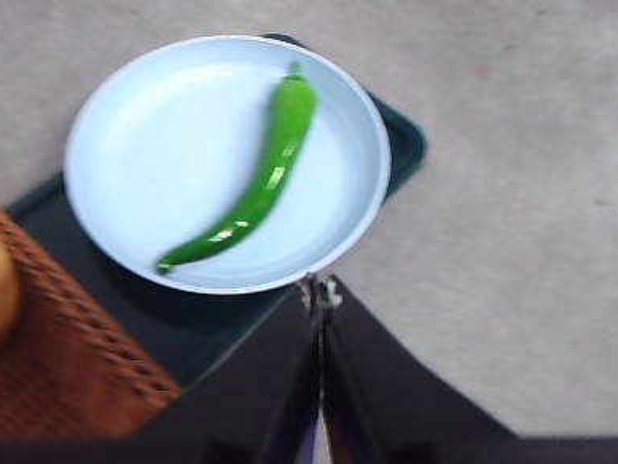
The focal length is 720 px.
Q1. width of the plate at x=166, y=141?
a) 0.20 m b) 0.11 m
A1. a

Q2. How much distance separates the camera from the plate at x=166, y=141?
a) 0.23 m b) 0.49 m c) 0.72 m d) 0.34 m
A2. b

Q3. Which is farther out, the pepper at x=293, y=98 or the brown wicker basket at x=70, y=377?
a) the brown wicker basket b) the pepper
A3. b

